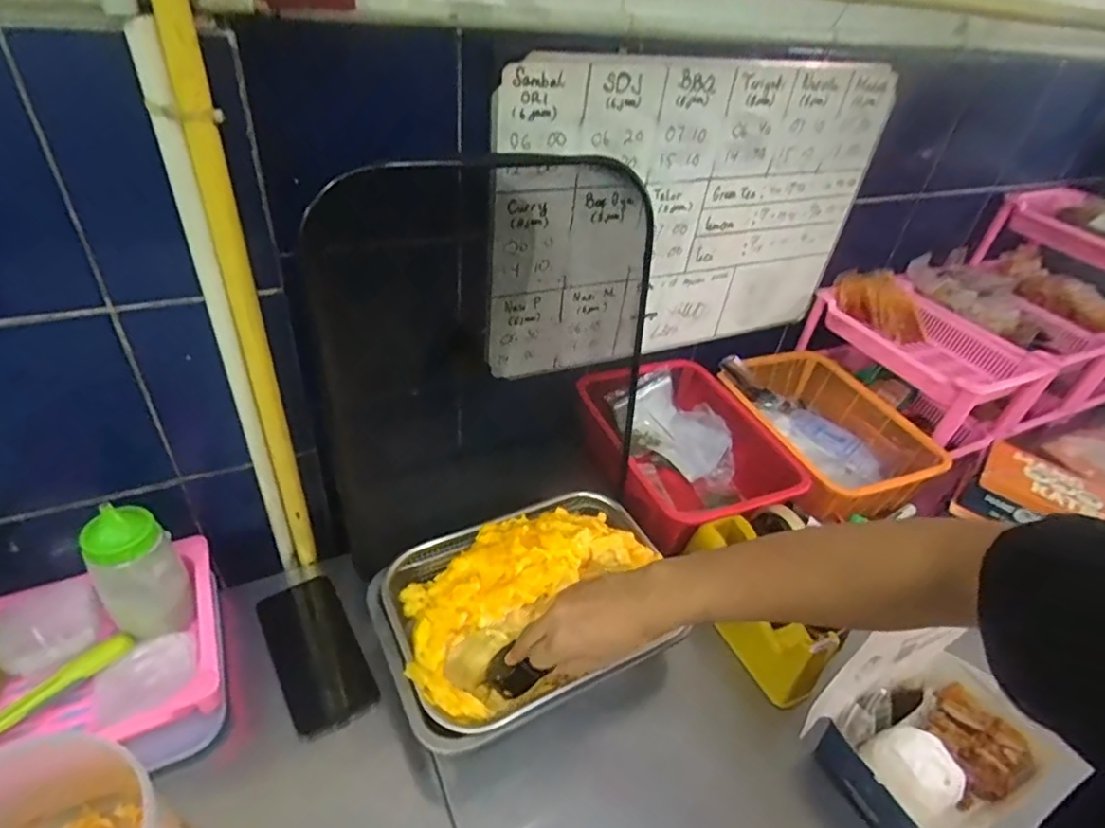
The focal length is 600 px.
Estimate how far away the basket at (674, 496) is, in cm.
84.1
